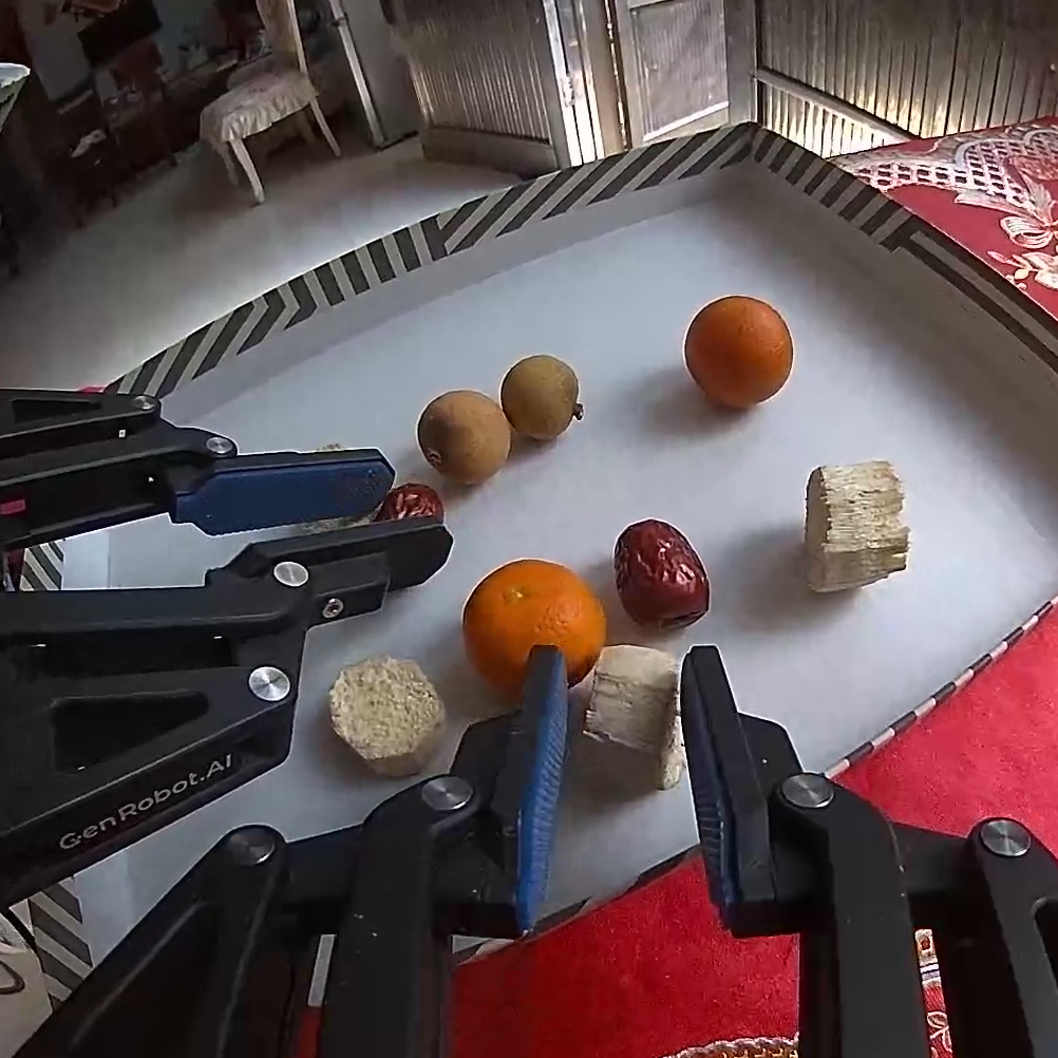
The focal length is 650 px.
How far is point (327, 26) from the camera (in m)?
1.894
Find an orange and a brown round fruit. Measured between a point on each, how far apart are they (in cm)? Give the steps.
Orange: pixel (527, 604), depth ≈ 13.9 cm
Brown round fruit: pixel (461, 428), depth ≈ 17.5 cm
Gap across the image ≈ 4.8 cm
Depth gap = 17.5 - 13.9 = 3.6 cm
Straight-line distance = √(gap across the image² + depth gap²) = √(4.8² + 3.6²) = 6.0 cm
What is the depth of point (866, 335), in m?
0.209
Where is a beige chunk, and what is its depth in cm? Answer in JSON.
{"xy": [385, 710], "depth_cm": 13.9}
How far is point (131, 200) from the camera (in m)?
2.743
